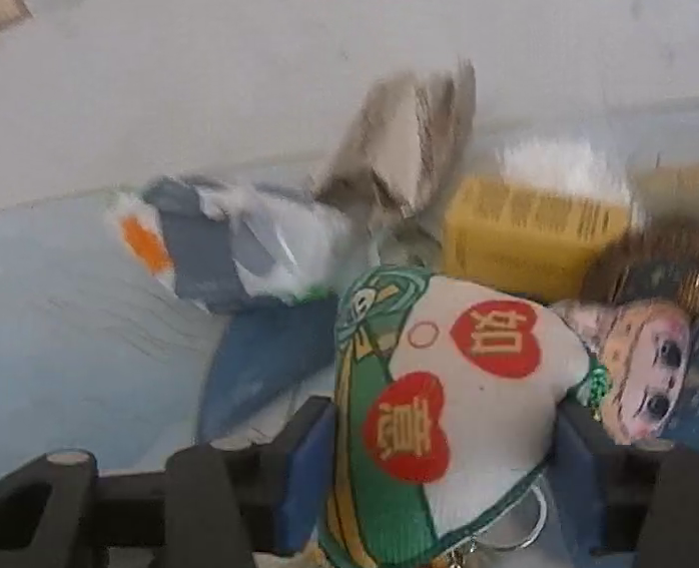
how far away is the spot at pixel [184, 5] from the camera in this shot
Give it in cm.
61.2 cm
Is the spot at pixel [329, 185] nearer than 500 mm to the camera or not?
yep
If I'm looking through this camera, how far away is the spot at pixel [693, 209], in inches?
11.5 in
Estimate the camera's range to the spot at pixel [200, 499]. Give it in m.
0.085 m
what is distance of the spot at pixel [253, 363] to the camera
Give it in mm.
346 mm
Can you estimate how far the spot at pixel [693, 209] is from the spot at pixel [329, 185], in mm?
175 mm
